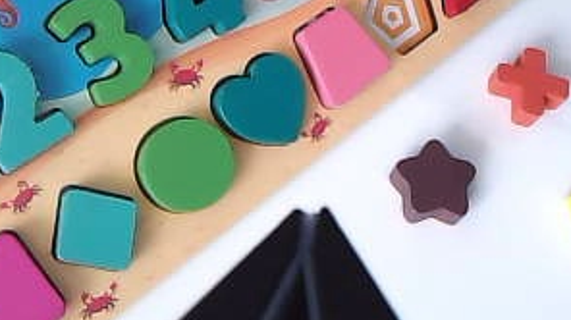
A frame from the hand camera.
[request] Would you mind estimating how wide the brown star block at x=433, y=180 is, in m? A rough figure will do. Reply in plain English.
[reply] Roughly 0.03 m.
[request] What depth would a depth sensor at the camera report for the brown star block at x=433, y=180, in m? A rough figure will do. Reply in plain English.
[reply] Looks like 0.35 m.
